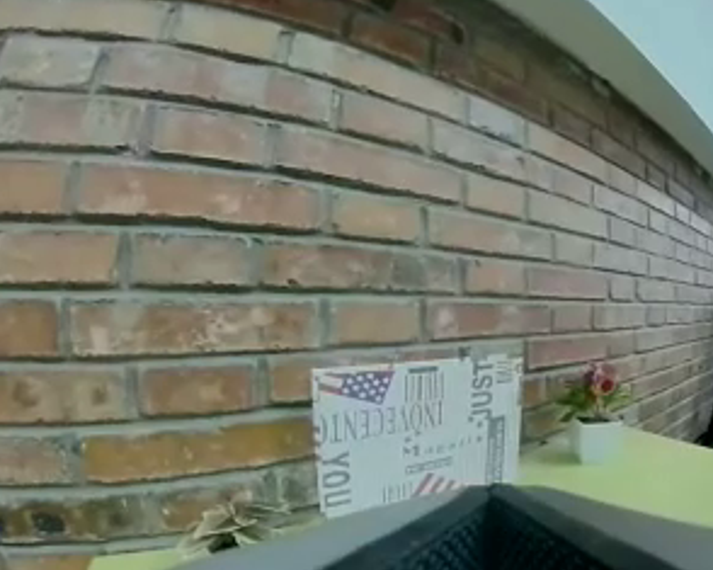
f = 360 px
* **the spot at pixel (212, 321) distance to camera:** 35.7 centimetres
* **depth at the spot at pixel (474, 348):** 46.5 centimetres
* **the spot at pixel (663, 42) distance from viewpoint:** 47.0 centimetres
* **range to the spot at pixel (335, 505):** 35.0 centimetres
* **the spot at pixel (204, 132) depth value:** 35.7 centimetres
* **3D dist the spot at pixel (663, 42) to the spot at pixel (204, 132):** 78.5 centimetres
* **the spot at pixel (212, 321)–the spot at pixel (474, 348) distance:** 31.5 centimetres
